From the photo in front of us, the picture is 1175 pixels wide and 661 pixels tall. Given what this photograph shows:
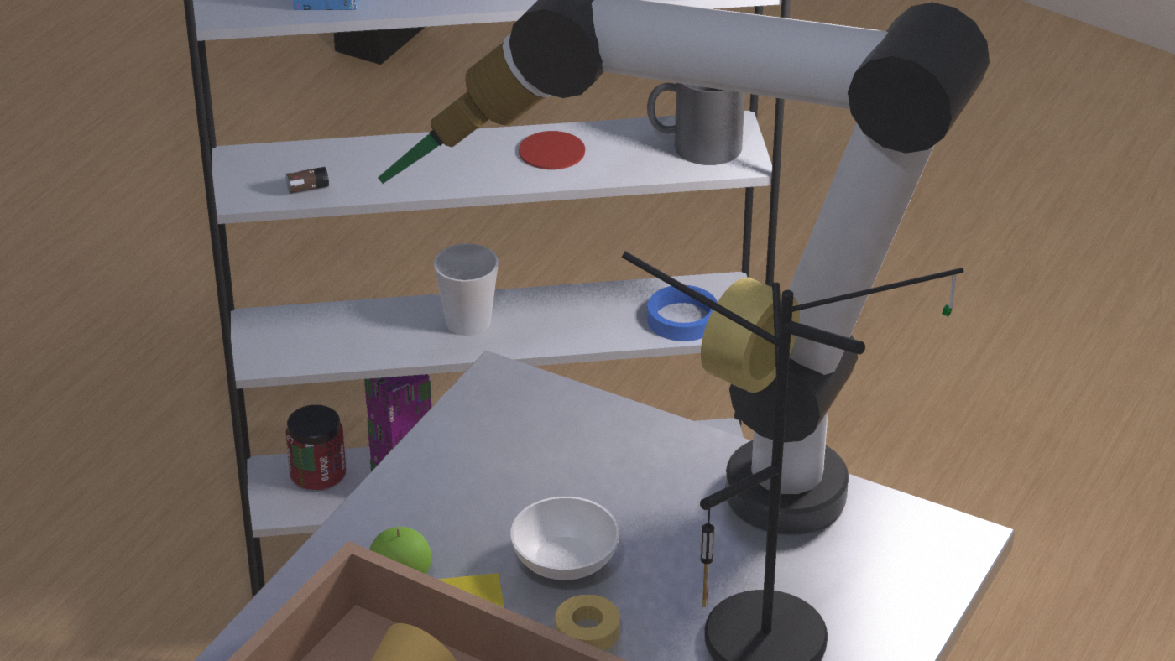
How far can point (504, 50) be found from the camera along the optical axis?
249.4 centimetres

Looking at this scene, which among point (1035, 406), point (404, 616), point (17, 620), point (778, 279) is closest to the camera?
point (404, 616)

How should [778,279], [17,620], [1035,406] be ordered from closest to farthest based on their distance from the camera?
[17,620], [1035,406], [778,279]

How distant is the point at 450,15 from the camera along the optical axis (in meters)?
2.876

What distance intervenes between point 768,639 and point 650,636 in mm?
121

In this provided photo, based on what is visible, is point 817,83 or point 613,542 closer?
point 817,83

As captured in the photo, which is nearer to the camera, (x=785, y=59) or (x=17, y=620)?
(x=785, y=59)

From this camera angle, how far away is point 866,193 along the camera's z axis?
2310mm

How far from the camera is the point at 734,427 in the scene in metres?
3.506

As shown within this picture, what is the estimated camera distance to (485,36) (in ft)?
16.185

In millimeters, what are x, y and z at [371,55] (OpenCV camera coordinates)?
(-434, -552, 4837)

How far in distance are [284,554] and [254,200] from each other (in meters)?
0.839

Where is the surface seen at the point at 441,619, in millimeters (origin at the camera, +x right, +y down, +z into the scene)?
(-148, 291, 2428)

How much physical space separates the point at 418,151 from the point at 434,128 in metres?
0.037

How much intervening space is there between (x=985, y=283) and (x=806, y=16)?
0.969 metres

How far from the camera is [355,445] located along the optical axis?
3.904m

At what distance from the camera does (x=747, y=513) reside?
8.484ft

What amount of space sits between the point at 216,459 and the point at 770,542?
1695mm

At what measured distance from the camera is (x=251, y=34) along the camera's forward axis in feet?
9.376

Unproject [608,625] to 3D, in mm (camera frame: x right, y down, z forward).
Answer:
(22, 300, 2446)

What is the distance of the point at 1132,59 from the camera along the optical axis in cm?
486.5

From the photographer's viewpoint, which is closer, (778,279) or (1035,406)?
(1035,406)

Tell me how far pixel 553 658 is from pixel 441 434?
42.6 centimetres
